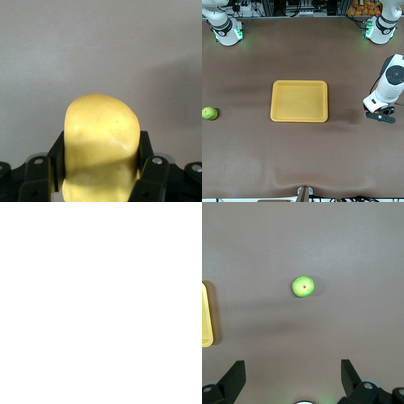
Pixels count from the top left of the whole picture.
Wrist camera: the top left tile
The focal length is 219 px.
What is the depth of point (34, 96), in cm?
33.5
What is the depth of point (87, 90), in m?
0.320
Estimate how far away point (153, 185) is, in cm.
8.9
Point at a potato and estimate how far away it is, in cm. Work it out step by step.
Position in the image: (100, 143)
Opposite edges: (64, 147), (138, 149)
Size in pixels = √((138 − 64)² + (149 − 147)²) = 74 px
Actual size ≈ 4.6 cm
Depth = focal length × actual size / size in pixels = 219 × 4.6 / 74 = 13.6 cm
